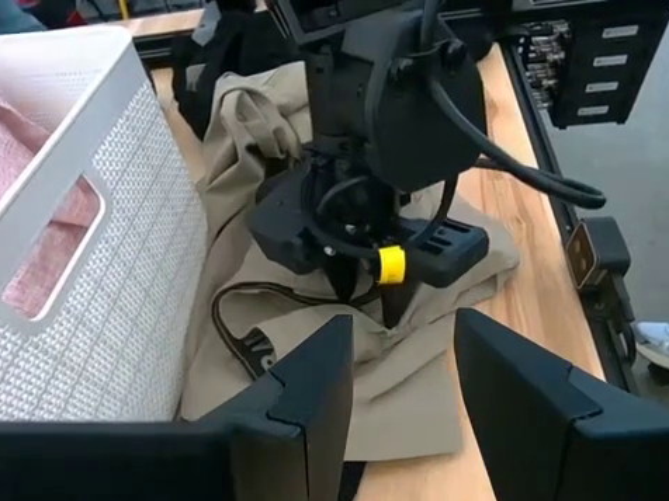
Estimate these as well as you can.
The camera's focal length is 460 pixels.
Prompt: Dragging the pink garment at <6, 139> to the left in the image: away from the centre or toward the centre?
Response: away from the centre

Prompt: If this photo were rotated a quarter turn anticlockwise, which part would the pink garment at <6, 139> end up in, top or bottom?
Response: bottom

